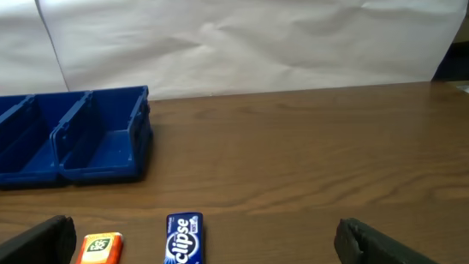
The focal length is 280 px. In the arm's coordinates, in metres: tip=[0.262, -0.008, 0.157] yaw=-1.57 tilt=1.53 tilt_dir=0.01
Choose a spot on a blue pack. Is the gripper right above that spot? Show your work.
Blue pack: pixel (184, 258)
Where the gripper would land: below the image
Offset right in the image ≈ -0.033 m
Offset up in the image ≈ 0.089 m
Image right, in the arm's axes = (cos(yaw), sin(yaw)) = (cos(-1.57), sin(-1.57)) = (0.001, -1.000)
Image up, in the arm's axes = (-sin(yaw), cos(yaw)) = (1.000, 0.001)
Move = offset right × image right + offset up × image up = -0.033 × (0.001, -1.000) + 0.089 × (1.000, 0.001) = (0.089, 0.033) m
Goal = tip + move = (0.262, -0.008) + (0.089, 0.033) = (0.351, 0.025) m
Length of the move = √(0.089² + 0.033²) = 0.095 m
Lined up (within 0.02 m)? 0.095 ≥ 0.02, so no
